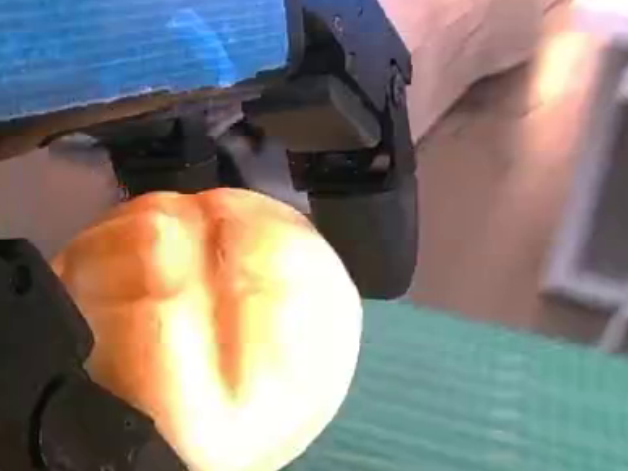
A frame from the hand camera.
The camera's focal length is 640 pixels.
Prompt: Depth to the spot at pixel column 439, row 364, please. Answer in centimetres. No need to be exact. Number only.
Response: 37

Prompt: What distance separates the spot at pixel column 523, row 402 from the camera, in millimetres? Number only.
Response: 351

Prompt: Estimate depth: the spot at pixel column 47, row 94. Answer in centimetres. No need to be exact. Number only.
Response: 6

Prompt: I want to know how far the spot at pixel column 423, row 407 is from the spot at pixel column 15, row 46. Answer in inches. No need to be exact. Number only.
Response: 12

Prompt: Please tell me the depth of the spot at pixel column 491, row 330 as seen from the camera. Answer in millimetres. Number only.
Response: 397

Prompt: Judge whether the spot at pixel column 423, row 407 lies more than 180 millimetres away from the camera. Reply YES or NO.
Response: YES.

